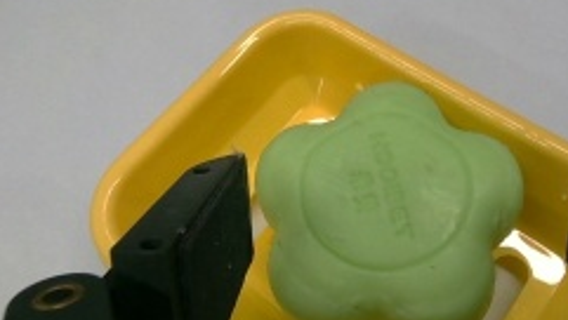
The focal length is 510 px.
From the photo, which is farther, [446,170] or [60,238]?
[60,238]

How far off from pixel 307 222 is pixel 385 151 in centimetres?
2.4

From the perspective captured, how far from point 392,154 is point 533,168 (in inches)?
1.62

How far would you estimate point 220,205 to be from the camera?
0.09m

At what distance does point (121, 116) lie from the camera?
0.20m

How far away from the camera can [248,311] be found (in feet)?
0.45

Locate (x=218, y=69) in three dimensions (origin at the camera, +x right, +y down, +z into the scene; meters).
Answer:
(-0.018, -0.026, 0.152)

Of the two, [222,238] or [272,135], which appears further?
[272,135]

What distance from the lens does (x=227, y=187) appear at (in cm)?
9.0

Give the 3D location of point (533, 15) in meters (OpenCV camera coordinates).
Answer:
(0.094, -0.055, 0.183)

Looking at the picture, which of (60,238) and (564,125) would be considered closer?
(564,125)

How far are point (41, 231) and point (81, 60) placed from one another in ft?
0.23

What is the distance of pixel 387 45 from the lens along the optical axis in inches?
5.69

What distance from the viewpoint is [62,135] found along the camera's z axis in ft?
0.66

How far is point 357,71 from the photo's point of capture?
6.05 inches

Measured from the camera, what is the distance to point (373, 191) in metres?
0.11

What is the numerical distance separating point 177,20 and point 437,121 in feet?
0.43
